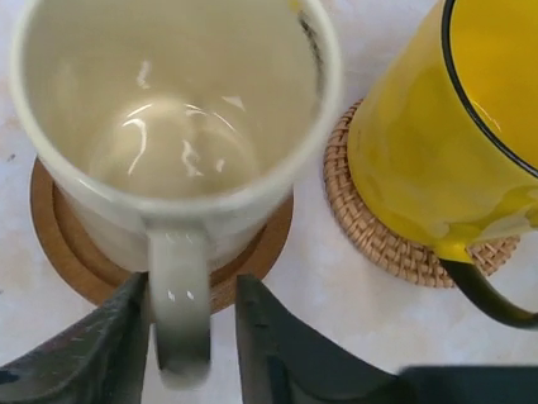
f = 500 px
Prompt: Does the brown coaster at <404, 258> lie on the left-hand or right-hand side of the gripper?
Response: Right

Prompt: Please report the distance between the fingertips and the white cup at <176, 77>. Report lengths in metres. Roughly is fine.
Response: ~0.07m

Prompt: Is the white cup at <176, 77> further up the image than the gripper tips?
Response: Yes

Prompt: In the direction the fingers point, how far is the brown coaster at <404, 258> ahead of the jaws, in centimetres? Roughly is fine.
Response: ~5cm

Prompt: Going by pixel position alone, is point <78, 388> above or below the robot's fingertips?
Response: Below

